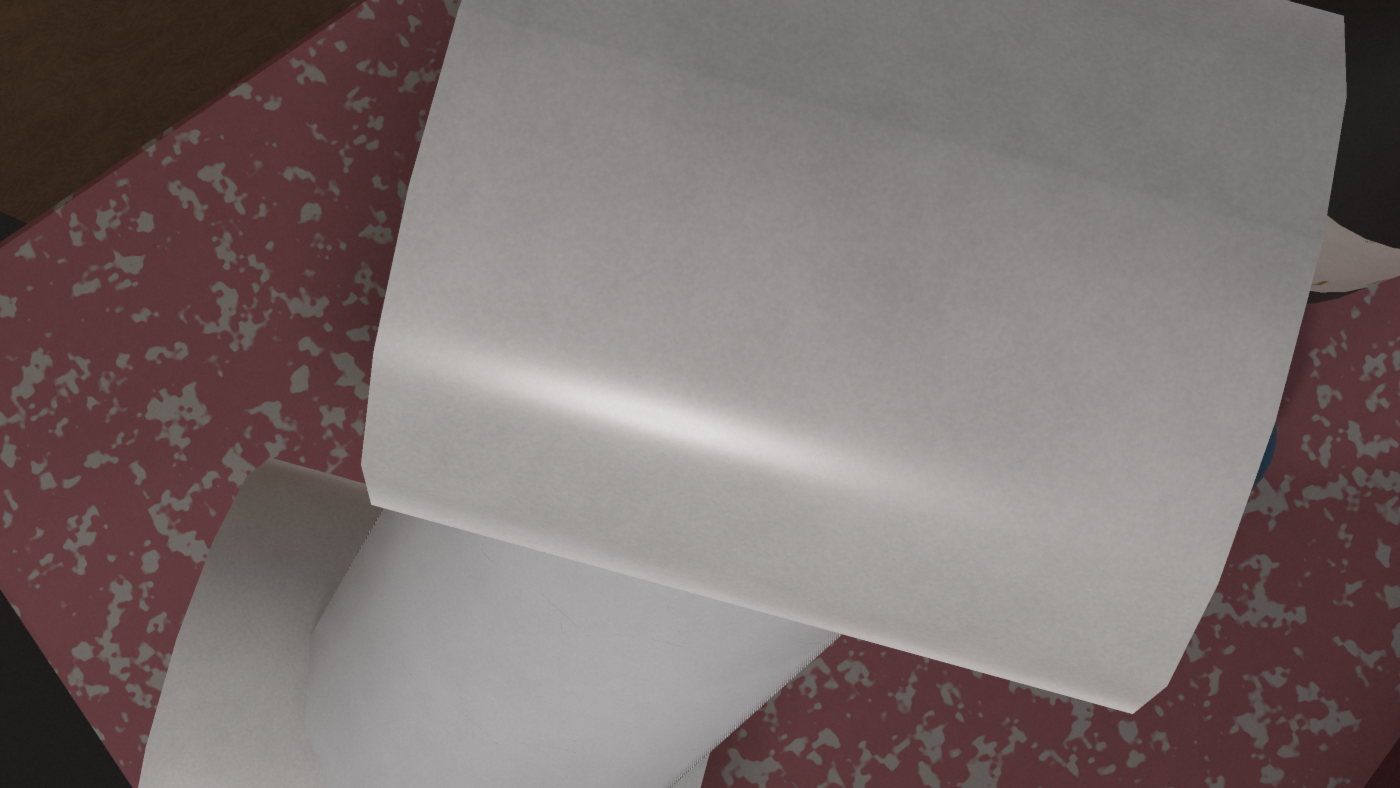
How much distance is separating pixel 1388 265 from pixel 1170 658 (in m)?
0.33

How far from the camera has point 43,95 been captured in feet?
3.78

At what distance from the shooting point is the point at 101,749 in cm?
146.1

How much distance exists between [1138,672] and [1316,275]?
366 millimetres

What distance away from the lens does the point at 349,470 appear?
800mm

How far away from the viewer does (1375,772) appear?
792 mm

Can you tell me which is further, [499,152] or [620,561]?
[620,561]

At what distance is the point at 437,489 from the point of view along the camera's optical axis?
0.39 m

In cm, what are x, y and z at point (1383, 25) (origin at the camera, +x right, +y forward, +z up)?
(14.2, 58.8, 7.7)

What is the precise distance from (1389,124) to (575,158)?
286mm

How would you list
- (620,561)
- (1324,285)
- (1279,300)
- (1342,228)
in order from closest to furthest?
(1279,300)
(620,561)
(1342,228)
(1324,285)

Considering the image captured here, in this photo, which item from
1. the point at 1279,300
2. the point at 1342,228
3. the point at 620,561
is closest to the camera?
the point at 1279,300

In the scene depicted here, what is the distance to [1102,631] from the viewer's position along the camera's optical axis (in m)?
0.38

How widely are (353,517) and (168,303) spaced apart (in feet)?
0.69

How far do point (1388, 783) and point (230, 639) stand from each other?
344 millimetres

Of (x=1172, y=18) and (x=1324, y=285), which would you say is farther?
(x=1324, y=285)

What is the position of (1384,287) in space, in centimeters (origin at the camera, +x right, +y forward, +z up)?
(19.4, 80.0, 3.0)

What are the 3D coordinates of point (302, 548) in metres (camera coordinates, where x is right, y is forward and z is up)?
(-0.085, 0.603, -0.033)

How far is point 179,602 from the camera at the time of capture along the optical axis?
799 mm

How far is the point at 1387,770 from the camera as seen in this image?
2.566 ft

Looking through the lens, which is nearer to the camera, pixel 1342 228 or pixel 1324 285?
pixel 1342 228

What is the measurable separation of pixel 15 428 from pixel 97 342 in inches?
1.32

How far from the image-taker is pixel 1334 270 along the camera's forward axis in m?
0.71
